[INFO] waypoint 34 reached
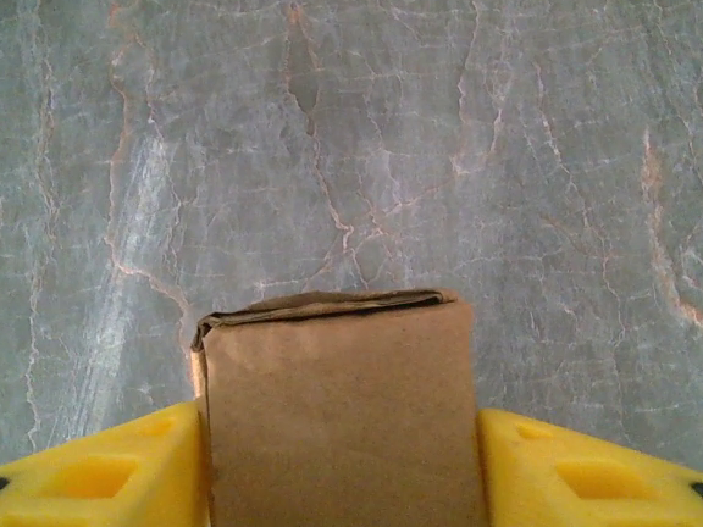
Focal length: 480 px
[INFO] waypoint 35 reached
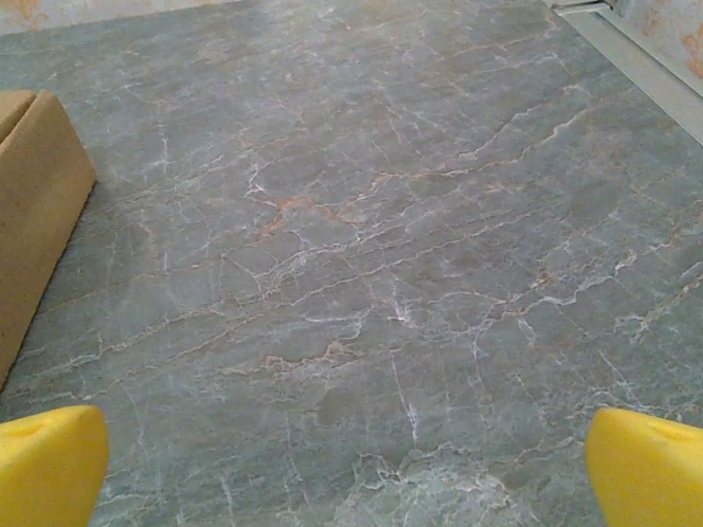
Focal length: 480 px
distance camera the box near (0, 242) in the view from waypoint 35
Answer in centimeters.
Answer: 17.6 cm.
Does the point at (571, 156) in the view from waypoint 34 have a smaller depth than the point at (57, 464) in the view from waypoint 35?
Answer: No.
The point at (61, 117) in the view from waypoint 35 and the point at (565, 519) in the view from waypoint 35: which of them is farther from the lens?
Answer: The point at (61, 117) in the view from waypoint 35.
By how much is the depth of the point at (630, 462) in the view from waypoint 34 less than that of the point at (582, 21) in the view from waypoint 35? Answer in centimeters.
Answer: 29.2 cm.
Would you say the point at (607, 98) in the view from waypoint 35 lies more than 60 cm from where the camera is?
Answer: No.
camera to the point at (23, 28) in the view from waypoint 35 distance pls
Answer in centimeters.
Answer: 38.1 cm.
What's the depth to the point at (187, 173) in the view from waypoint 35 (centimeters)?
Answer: 24.8 cm.
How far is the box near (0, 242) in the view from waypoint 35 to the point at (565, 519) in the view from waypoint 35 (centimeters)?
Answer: 21.3 cm.
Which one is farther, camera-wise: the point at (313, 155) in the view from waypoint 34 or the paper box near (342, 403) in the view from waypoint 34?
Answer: The point at (313, 155) in the view from waypoint 34.
